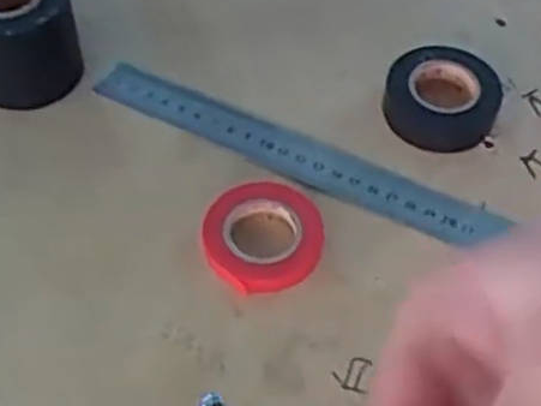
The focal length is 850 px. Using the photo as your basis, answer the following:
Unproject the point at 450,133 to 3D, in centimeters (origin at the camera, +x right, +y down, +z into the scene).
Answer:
(9.3, -3.6, 44.1)

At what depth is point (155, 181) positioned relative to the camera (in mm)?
436

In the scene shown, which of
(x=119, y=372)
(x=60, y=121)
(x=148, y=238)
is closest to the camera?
(x=119, y=372)

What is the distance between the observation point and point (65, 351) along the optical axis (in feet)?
1.237

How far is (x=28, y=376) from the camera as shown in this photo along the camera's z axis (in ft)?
1.220

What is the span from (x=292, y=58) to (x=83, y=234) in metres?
0.156

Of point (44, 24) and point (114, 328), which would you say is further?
point (44, 24)

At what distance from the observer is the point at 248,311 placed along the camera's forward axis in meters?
0.384

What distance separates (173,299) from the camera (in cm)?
39.1

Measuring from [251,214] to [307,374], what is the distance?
0.281 feet

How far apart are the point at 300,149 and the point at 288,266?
7.5 cm

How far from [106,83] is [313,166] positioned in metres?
0.126

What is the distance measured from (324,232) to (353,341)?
59mm

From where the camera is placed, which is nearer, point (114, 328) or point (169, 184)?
point (114, 328)

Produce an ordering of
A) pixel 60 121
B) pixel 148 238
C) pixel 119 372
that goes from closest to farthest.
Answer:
1. pixel 119 372
2. pixel 148 238
3. pixel 60 121

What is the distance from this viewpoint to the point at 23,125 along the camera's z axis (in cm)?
45.8

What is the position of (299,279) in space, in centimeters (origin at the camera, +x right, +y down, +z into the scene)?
(1.3, 3.5, 39.0)

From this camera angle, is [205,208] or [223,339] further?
[205,208]

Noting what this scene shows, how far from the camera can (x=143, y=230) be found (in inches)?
16.51

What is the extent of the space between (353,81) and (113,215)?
156mm

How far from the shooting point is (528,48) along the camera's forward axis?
49.3 centimetres

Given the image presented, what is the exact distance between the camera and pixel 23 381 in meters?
0.371

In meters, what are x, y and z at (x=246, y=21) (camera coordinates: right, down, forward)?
(-0.014, -0.104, 0.489)
